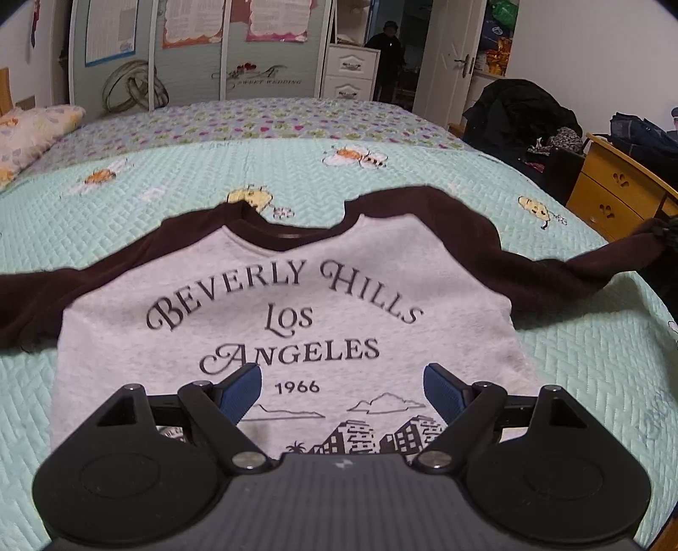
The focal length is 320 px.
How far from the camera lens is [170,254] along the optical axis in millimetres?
296

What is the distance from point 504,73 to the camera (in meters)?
1.847

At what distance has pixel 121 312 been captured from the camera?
234 mm

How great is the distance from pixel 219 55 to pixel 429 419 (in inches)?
93.54

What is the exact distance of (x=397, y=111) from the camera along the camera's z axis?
1259mm

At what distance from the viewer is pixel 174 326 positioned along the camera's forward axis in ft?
0.796

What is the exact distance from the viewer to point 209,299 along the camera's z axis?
0.253 meters

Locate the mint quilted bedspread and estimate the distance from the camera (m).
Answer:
(127, 220), 0.382 m

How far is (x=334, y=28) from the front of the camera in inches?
65.57

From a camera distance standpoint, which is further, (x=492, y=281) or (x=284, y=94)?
(x=284, y=94)

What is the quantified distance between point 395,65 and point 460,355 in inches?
173.45

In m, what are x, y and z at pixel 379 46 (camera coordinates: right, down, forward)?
(0.474, -3.248, 3.251)

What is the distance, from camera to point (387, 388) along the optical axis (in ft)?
0.747

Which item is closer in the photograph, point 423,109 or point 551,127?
point 551,127

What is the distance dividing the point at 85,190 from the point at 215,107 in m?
0.800

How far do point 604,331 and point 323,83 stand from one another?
231.2cm

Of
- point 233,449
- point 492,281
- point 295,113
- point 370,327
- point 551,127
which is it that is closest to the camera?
point 233,449

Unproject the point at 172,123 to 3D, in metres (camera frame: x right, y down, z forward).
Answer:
(-0.585, -0.577, 0.854)
